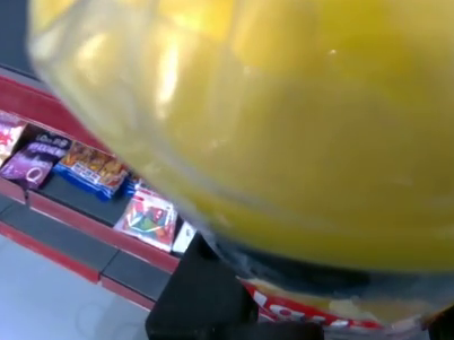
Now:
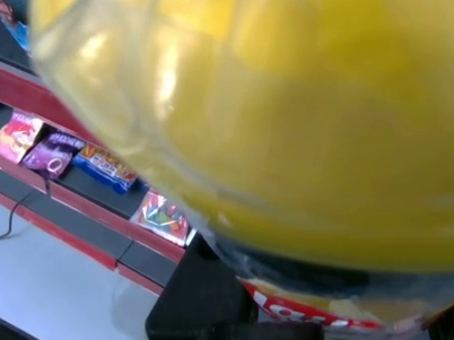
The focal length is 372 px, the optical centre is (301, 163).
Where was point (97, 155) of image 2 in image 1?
[79, 163]
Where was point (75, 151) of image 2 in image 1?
[55, 160]
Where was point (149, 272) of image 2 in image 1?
[134, 284]
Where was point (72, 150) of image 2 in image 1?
[53, 159]
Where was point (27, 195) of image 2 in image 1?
[5, 209]
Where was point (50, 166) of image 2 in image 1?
[29, 176]
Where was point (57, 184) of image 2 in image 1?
[36, 194]
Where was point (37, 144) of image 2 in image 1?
[15, 153]
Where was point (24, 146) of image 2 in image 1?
[1, 156]
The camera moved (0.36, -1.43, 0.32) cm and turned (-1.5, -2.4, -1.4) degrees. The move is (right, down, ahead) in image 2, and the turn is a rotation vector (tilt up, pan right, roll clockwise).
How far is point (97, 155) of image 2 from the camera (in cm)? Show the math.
In image 1: (79, 163)
Lens distortion: small
Without the rotation = (79, 163) rotated by (1.5, 2.4, 1.4) degrees = (100, 148)
Parallax in y = 148 − 155 = -7 px, too small to triangulate
Depth by eye ≈ 78.5 cm
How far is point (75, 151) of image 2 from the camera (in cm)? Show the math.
In image 1: (55, 160)
Lens distortion: small
Without the rotation = (55, 160) rotated by (1.5, 2.4, 1.4) degrees = (77, 145)
Parallax in y = 145 − 151 = -6 px, too small to triangulate
Depth by eye ≈ 81.6 cm
